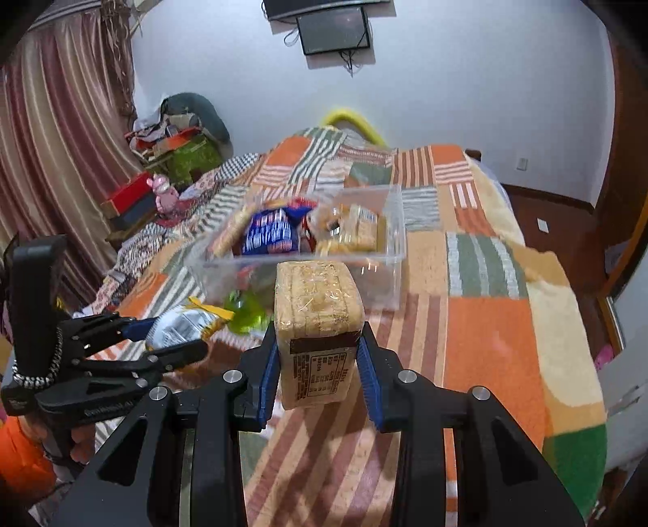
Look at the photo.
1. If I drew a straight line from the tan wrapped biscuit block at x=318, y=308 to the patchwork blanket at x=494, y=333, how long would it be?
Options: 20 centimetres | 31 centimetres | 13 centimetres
20 centimetres
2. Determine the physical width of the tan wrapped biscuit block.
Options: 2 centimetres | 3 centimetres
3 centimetres
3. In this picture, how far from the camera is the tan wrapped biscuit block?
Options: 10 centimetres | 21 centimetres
10 centimetres
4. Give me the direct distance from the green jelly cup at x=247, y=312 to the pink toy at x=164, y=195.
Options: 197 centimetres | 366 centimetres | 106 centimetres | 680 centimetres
106 centimetres
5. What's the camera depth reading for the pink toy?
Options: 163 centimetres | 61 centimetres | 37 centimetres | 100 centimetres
100 centimetres
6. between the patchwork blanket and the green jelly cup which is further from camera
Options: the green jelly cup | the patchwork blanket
the green jelly cup
